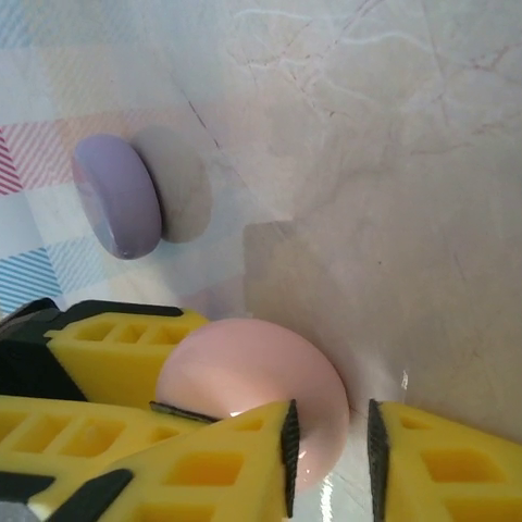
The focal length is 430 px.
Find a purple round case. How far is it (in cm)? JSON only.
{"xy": [117, 196], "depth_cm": 14.9}
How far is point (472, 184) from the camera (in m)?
0.061
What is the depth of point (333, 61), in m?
0.073
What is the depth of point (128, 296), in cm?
27.0
